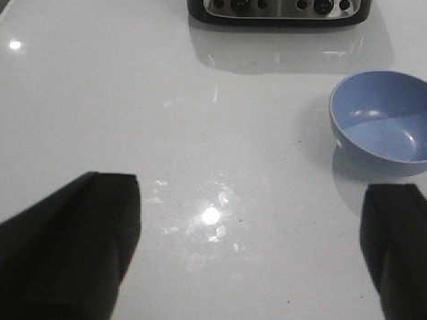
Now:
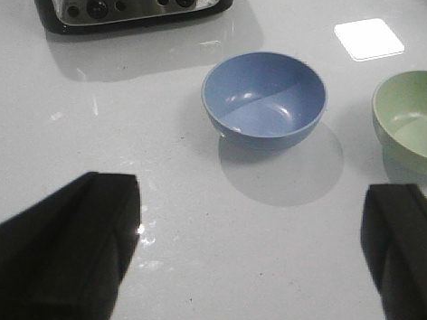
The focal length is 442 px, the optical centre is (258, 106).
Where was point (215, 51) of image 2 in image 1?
[343, 62]
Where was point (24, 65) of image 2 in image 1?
[166, 44]
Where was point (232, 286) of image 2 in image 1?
[331, 301]
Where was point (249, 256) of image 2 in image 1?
[351, 275]
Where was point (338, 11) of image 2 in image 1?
out of view
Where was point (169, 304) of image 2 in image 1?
[267, 300]
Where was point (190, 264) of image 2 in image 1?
[292, 267]
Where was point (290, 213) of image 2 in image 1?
hidden
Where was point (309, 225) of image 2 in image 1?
hidden
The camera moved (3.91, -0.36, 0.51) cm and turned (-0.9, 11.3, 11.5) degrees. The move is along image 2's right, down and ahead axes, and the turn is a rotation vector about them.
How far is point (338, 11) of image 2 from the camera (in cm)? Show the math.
Same point in image 1: out of view, so can't triangulate
Estimated depth ≈ 69.1 cm
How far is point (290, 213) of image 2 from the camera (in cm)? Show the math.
Same point in image 1: hidden, so can't triangulate
Estimated depth ≈ 43.3 cm
